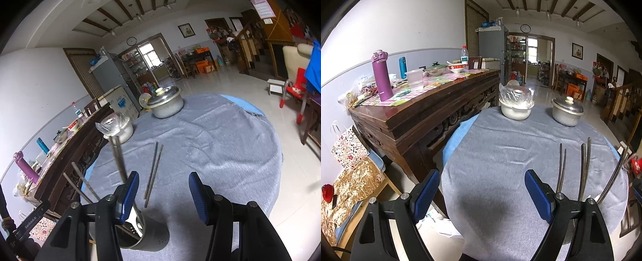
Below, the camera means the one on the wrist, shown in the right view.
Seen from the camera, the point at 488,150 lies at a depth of 0.428 m.
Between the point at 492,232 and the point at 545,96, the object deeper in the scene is the point at 545,96.
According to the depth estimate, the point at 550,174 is 0.329 m from the camera.
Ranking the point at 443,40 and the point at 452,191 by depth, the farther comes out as the point at 443,40.
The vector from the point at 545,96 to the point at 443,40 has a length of 2.818 m.
